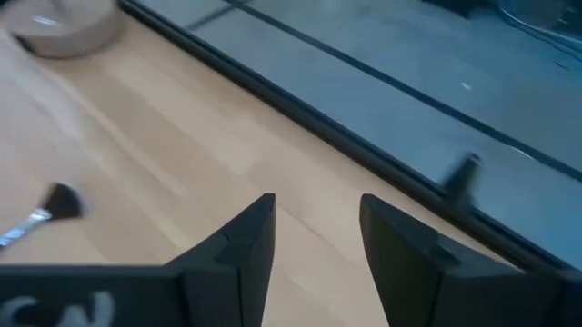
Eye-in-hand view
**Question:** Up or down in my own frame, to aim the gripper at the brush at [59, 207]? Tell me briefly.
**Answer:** Shift down.

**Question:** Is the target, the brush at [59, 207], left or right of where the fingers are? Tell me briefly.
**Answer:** The answer is left.

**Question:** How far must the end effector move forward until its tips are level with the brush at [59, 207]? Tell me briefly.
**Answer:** 6.1 inches in the pointing direction.

